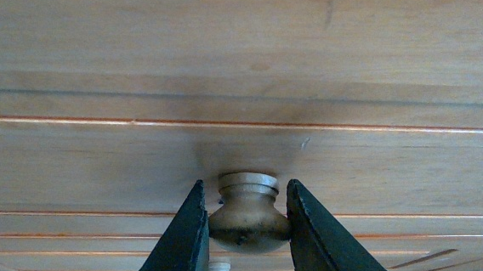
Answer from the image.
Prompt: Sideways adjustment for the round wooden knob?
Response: right: 0.2 centimetres

